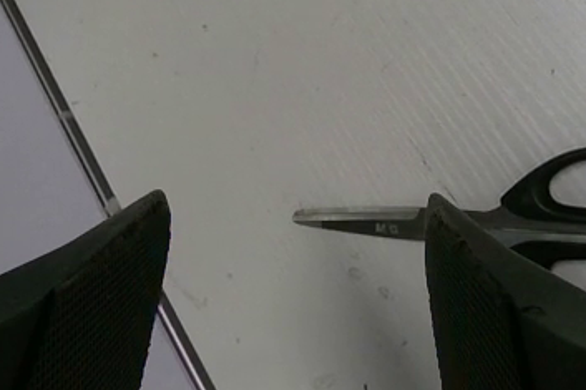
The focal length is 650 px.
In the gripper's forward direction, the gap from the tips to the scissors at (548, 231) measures 4.7cm.
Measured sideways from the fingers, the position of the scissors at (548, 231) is 9.2cm right.
